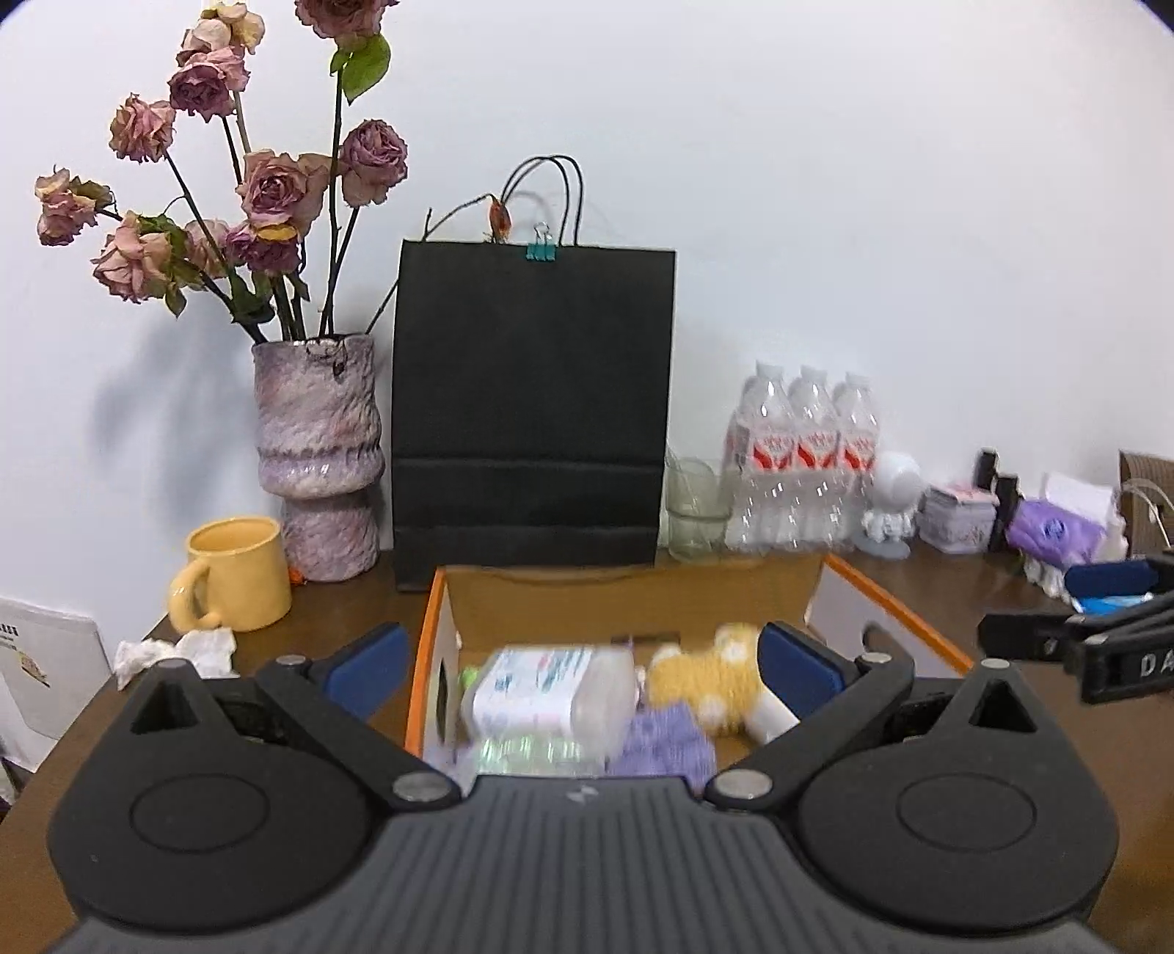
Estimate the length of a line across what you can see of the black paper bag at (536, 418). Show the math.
Real size ≈ 25.3 cm
Endpoints: (392, 414), (665, 422)
Size in the image = √((665 - 392)² + (422 - 414)²) = 273 px
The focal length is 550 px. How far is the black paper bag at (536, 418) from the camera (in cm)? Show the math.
Distance from the camera = focal length · real size / size in the image = 550 · 25.3 / 273 = 51.0 cm
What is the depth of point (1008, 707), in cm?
6.9
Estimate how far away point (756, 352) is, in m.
0.625
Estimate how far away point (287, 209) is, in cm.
33.0
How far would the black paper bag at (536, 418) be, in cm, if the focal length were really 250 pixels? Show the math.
Distance from the camera = focal length · real size / size in the image = 250 · 25.3 / 273 = 23.2 cm
